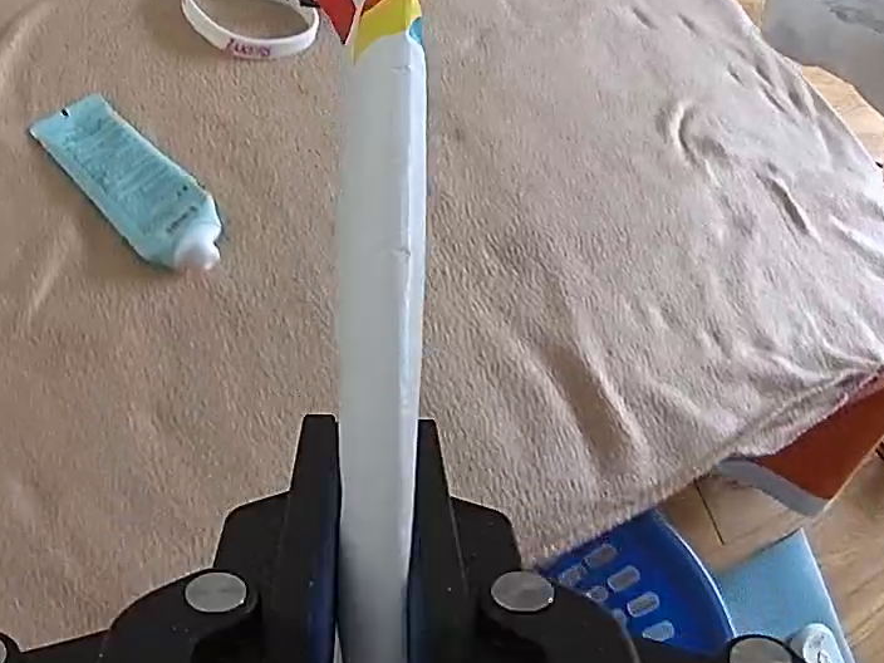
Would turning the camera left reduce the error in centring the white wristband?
yes
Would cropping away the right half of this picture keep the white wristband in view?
yes
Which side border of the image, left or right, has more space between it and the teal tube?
right
